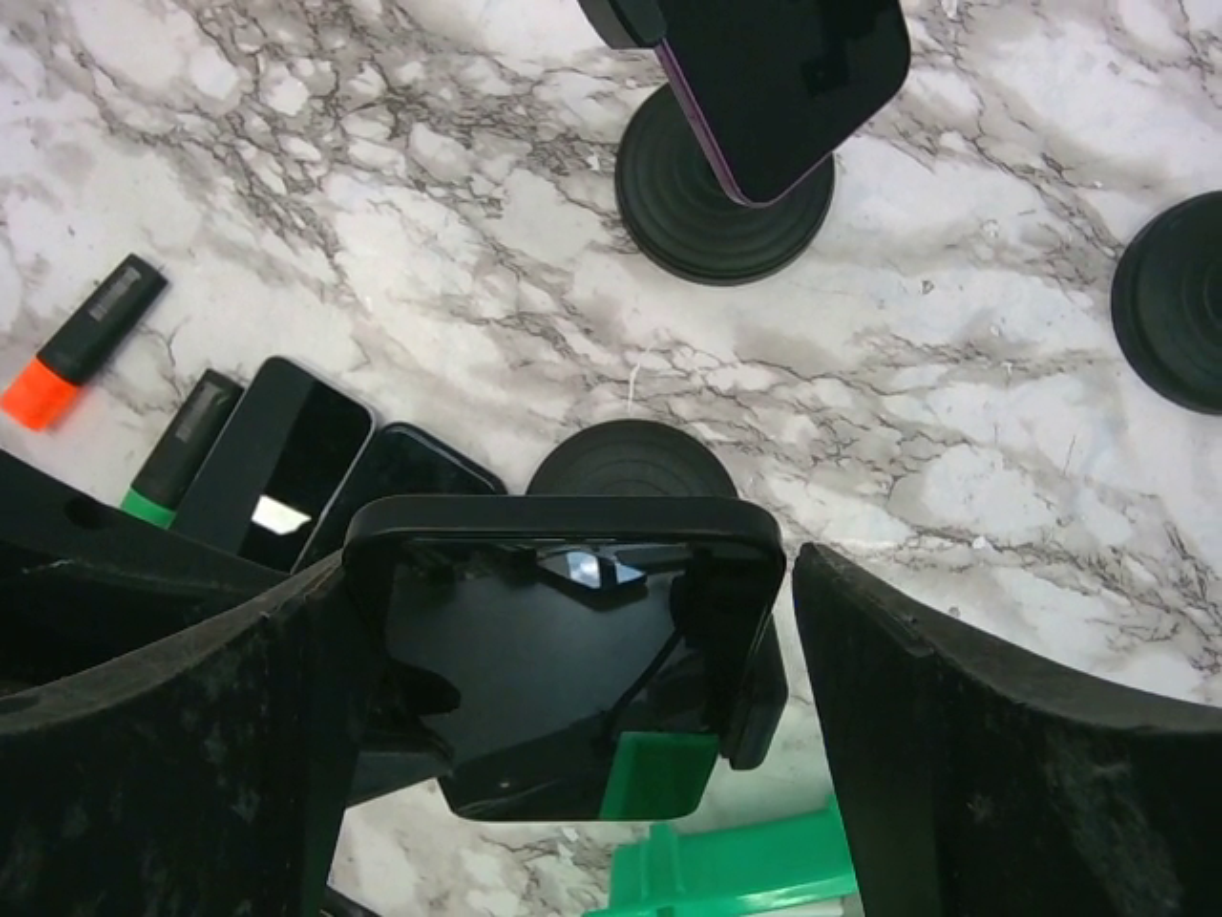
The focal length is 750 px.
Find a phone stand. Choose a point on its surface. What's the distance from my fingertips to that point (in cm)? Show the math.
Where the fingertips would meet: at (587, 562), depth: about 14.9 cm
Phone stand: at (701, 237), depth: about 37.6 cm
Forward = object depth - fingertip depth = 37.6 - 14.9 = 22.7 cm
Right of the fingertips: about 4.8 cm
Down from the fingertips: about -13.3 cm
Total distance = sqrt(forward^2 + right^2 + down^2) = sqrt(22.7^2 + 4.8^2 + (-13.3)^2) = 26.7 cm
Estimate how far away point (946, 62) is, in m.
0.390
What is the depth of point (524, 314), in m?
0.393
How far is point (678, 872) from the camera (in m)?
0.318
